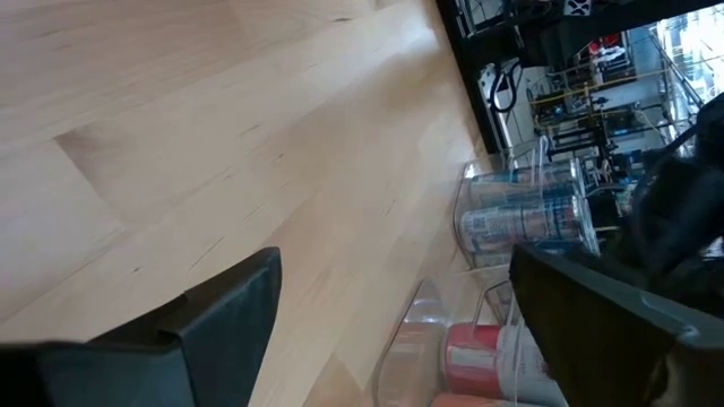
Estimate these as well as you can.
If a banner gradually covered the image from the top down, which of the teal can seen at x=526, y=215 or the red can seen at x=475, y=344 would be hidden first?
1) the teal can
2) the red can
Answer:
1
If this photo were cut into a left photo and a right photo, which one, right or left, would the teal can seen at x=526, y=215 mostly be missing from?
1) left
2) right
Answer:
1
